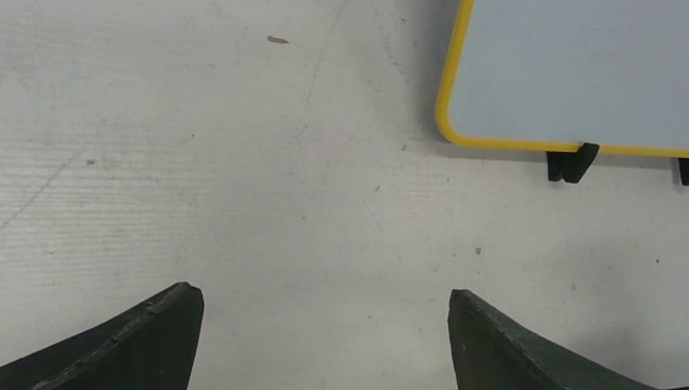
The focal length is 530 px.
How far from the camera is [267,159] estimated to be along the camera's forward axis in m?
0.297

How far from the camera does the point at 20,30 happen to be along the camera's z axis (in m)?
0.252

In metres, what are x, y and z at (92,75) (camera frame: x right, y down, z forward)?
(-0.124, -0.059, 0.263)

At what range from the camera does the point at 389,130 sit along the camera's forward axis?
13.19 inches

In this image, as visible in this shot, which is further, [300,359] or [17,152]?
[300,359]

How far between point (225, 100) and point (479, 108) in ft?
0.493

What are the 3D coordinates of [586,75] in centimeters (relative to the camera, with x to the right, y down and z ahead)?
(15.5, -7.6, 34.4)

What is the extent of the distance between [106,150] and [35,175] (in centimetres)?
3.4

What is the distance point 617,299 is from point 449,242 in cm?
16.9

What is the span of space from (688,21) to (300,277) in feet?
1.012

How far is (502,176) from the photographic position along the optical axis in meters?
0.372

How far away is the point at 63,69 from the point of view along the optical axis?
258 millimetres

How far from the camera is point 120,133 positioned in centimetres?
26.5

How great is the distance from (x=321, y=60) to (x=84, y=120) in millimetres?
137

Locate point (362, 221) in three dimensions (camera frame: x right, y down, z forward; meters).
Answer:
(0.011, 0.016, 0.318)

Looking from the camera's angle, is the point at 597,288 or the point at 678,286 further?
the point at 678,286

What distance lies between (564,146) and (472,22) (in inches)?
4.62

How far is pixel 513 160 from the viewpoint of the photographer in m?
0.378

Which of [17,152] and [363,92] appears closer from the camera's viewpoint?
[17,152]

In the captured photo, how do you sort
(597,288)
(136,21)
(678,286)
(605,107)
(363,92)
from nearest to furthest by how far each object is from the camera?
(136,21)
(363,92)
(605,107)
(597,288)
(678,286)

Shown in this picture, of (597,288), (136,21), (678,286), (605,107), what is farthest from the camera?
(678,286)

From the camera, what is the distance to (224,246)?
0.279 meters

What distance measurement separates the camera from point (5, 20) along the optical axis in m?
0.250
